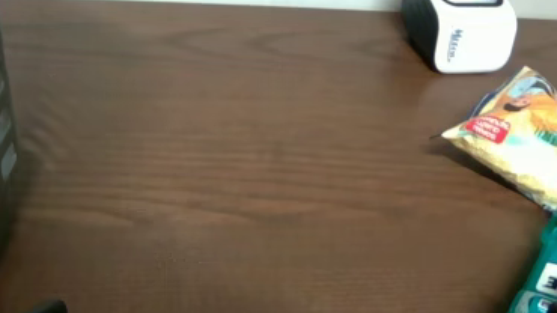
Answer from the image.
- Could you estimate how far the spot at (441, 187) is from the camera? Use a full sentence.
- The spot at (441, 187) has a depth from the camera of 0.351 metres.
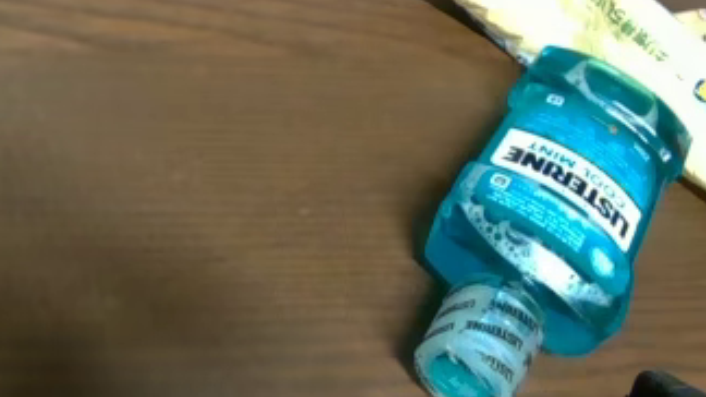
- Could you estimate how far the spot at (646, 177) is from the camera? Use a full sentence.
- The spot at (646, 177) has a depth from the camera of 0.288 metres.
